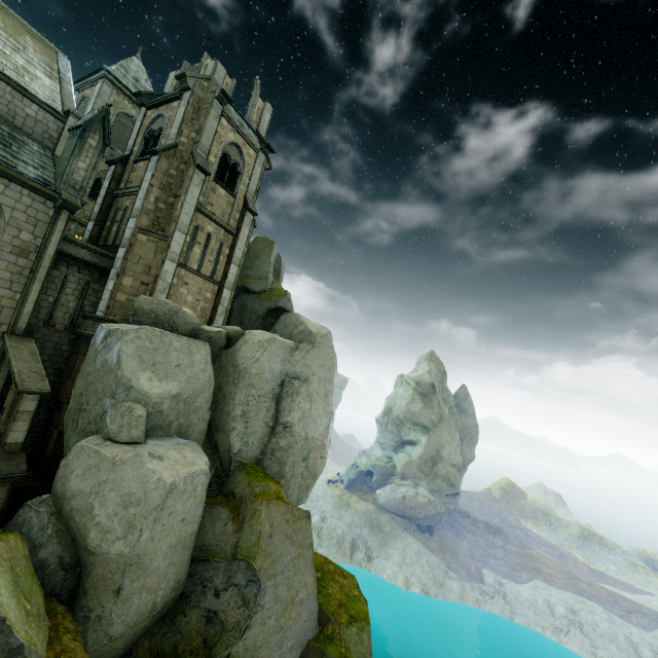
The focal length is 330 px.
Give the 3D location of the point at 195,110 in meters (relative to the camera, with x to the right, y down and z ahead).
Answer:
(-7.63, -12.52, 18.86)

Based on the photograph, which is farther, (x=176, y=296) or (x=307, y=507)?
(x=307, y=507)

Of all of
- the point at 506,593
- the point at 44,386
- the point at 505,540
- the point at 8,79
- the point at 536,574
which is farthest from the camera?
the point at 505,540

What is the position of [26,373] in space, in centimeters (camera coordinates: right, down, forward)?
(-1135, 168, 1233)

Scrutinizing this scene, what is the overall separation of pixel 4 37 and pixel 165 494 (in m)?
24.0

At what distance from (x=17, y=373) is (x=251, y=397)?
8.92 meters

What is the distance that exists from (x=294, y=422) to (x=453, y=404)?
54498mm

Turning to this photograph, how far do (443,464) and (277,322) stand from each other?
4579 centimetres

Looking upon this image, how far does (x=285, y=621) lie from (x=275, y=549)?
2.48 meters

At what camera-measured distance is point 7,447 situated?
11.6 metres

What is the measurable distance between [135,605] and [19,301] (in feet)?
41.0

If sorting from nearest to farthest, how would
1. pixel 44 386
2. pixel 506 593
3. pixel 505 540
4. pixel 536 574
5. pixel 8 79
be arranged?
pixel 44 386 → pixel 8 79 → pixel 506 593 → pixel 536 574 → pixel 505 540

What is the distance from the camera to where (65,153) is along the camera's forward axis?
15094mm

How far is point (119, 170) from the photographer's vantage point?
64.2 ft

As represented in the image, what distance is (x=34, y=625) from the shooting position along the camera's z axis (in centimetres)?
802

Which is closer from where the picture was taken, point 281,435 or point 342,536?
point 281,435

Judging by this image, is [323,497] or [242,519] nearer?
[242,519]

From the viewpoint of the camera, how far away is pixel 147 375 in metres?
13.3

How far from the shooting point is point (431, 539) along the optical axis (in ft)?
154

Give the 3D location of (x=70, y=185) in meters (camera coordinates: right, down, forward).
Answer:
(-11.72, -6.50, 14.91)

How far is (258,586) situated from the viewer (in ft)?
40.7

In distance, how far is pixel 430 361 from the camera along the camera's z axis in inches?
2645

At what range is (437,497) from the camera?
5162cm
